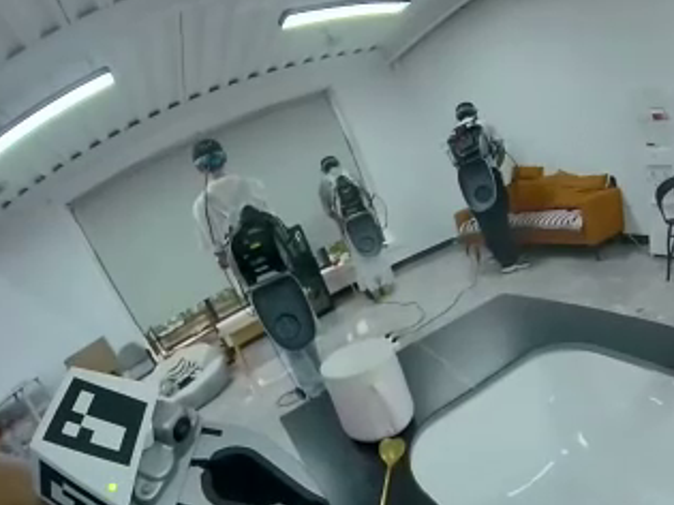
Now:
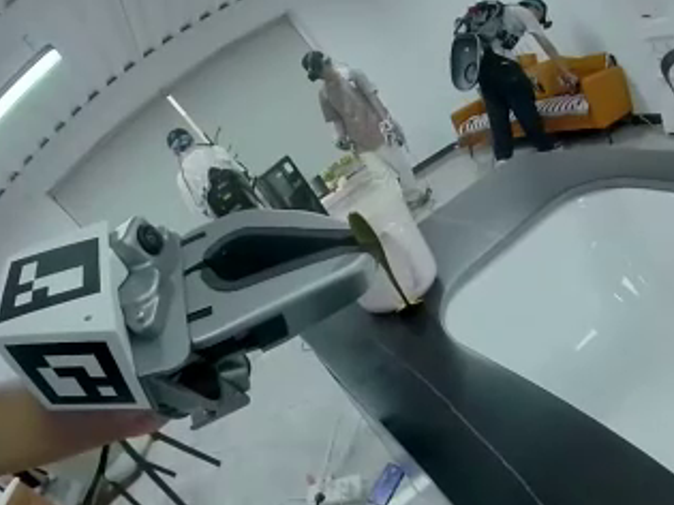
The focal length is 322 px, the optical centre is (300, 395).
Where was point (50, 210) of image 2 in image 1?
[65, 221]
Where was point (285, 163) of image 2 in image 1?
[296, 231]
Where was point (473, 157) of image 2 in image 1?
[469, 254]
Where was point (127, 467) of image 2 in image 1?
hidden
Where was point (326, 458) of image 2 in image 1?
out of view
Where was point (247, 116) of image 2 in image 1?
[270, 179]
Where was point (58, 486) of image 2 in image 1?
hidden
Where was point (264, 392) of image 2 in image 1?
hidden
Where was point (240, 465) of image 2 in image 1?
out of view
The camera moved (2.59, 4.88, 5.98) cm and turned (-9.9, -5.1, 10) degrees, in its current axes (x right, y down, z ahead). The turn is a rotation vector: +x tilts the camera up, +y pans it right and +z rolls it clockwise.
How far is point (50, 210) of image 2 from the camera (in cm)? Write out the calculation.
In image 1: (65, 221)
Lens distortion: too large to triangulate
Depth by eye: about 271.2 cm
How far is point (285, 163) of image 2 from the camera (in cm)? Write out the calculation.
In image 1: (296, 231)
Lens distortion: too large to triangulate
Depth by eye: about 275.7 cm
